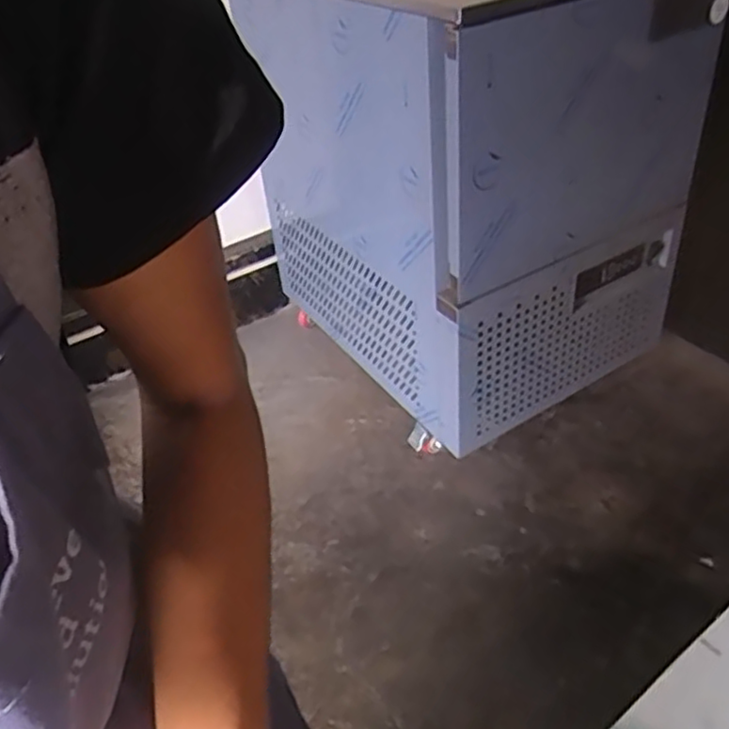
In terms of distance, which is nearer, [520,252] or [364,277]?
[520,252]

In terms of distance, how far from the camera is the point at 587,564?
1.297 meters

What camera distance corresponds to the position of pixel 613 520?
1335 mm

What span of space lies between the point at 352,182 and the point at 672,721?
43.35 inches

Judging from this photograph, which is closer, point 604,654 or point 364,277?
point 604,654

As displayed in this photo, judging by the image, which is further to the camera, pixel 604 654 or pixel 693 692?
pixel 604 654

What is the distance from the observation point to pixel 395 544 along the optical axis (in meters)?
1.393

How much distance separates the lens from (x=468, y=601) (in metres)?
1.269

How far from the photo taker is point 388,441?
5.125 feet

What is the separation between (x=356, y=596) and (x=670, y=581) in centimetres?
57.7

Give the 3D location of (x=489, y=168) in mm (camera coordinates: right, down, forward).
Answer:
(196, -307, 1036)

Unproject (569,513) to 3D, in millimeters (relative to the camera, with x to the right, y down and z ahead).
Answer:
(403, 290, 1351)

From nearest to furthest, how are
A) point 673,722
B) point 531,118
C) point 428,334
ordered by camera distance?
point 673,722, point 531,118, point 428,334

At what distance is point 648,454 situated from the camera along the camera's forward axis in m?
1.468

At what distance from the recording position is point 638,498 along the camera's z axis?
4.456 feet

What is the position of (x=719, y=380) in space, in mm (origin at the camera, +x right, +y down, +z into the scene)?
(757, 32, 1450)

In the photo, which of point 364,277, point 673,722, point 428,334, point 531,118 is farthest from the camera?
point 364,277

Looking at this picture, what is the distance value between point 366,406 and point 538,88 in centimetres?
82.5

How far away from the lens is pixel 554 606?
1.244 m

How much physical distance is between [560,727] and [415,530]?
0.429m

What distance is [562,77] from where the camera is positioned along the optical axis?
106.7 cm

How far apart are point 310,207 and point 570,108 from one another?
66.8 cm

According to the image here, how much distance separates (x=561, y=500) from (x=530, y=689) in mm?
362
